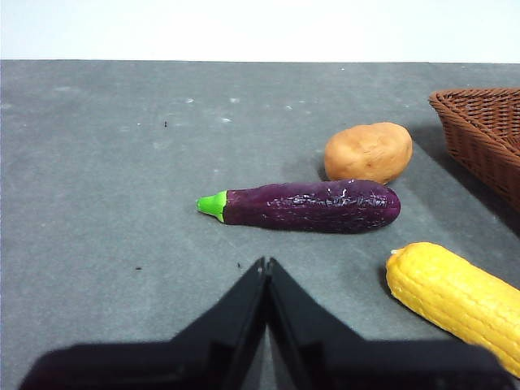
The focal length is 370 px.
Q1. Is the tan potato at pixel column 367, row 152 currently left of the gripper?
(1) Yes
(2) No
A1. 2

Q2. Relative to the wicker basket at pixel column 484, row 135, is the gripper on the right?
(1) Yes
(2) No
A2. 2

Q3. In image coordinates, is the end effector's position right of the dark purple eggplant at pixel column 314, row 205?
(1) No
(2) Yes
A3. 1

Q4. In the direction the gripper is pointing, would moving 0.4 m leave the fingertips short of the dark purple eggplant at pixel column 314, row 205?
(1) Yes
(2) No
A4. 2

